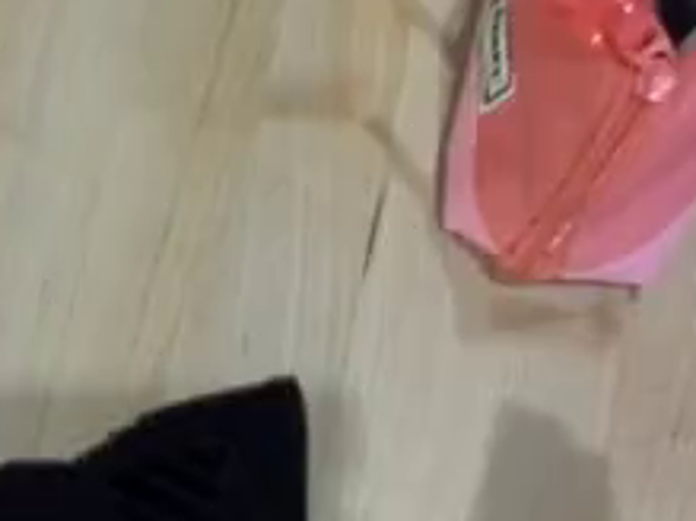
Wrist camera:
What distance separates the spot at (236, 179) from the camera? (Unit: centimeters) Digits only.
39.2
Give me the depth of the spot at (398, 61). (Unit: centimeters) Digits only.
41.1
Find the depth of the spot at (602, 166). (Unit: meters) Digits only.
0.330
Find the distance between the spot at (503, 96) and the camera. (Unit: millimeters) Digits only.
366
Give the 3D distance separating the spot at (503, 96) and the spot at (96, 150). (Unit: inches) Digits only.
5.3
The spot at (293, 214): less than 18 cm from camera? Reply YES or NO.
NO
